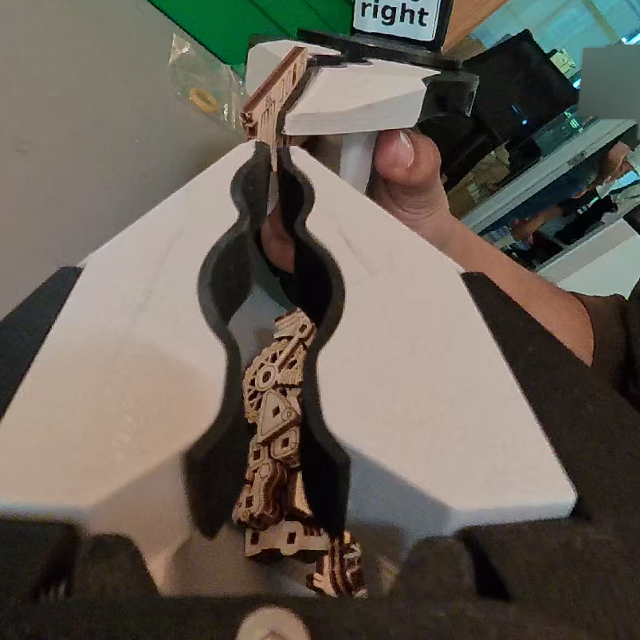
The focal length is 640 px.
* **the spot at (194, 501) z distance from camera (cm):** 7.5
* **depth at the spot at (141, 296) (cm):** 9.0
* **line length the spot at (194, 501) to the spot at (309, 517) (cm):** 13.0
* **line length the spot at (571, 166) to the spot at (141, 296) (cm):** 416.4
